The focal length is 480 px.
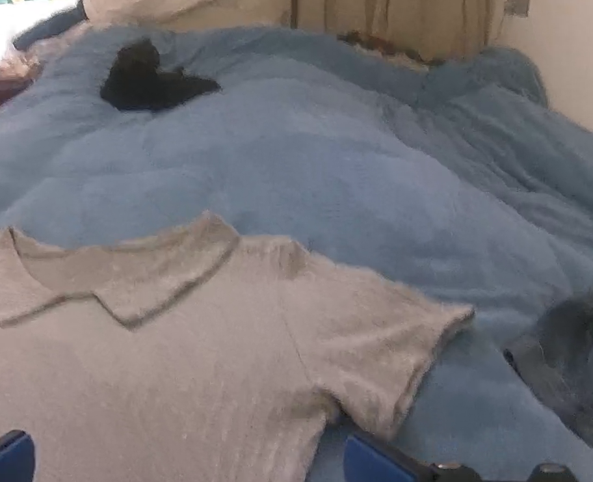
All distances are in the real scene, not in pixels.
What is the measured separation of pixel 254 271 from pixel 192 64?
52.02 inches

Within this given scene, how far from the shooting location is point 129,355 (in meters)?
0.40

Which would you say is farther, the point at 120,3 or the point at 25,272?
the point at 120,3

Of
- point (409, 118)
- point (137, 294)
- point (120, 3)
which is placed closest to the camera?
point (137, 294)

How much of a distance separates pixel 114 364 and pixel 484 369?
320mm

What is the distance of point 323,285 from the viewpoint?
0.48 meters

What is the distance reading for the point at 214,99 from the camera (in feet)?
3.92

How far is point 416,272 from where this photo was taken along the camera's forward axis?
0.52 metres

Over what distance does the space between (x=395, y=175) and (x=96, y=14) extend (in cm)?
187.5

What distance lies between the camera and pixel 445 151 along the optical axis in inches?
50.43

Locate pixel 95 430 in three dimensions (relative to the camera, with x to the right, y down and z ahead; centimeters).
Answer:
(-14.6, 13.9, 31.5)

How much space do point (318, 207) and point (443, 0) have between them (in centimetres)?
185.3

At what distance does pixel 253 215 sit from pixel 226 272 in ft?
0.43

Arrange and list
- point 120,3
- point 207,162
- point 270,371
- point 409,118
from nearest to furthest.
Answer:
point 270,371
point 207,162
point 409,118
point 120,3

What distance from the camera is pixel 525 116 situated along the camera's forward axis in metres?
1.29

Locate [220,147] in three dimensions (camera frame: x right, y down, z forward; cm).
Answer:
(-13.1, -16.7, 84.4)

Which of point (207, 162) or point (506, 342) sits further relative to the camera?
point (207, 162)

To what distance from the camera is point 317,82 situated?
4.714ft

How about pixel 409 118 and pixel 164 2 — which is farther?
pixel 164 2

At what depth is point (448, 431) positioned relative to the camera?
0.32 meters

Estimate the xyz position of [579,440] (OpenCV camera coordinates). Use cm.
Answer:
(25.2, 15.3, 33.8)

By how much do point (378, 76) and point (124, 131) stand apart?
1.07 m

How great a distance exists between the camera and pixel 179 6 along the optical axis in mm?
1954
